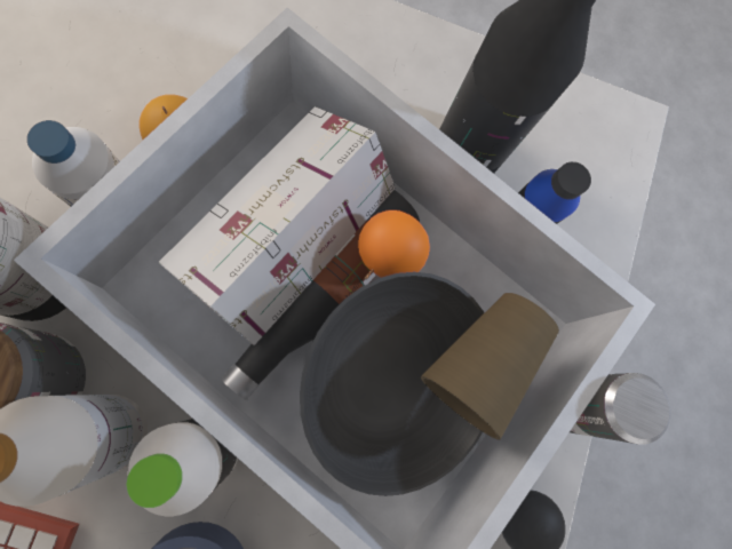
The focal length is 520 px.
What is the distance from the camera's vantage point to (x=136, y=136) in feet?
1.767

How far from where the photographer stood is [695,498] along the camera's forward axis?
1127 millimetres

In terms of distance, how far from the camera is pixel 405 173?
51.9 centimetres

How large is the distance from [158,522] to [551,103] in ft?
1.603

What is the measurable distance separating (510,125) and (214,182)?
0.965 feet

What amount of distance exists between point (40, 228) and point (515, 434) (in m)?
0.435

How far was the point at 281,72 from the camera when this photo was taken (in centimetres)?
49.8

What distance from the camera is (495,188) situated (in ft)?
1.432

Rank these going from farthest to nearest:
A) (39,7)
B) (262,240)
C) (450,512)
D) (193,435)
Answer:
(39,7) → (450,512) → (262,240) → (193,435)

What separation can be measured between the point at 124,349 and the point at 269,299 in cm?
11.3

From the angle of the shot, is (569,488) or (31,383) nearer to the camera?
(31,383)

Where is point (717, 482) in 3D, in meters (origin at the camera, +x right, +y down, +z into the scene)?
(0.767, 0.453, 1.139)

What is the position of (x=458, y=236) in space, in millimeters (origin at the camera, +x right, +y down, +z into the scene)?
(97, -40, 549)

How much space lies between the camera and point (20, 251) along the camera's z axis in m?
0.392

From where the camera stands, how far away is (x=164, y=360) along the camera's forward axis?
1.315 feet

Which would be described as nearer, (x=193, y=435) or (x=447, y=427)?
(x=193, y=435)

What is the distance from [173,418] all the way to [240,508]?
10.3 centimetres

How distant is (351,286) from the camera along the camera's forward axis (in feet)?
1.551

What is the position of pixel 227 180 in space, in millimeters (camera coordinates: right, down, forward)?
(-142, -97, 536)

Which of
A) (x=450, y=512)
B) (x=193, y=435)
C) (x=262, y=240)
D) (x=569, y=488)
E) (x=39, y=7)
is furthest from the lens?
(x=39, y=7)

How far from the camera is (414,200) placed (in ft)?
1.811

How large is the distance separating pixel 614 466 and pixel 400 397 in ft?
2.928

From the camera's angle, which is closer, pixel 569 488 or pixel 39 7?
pixel 569 488
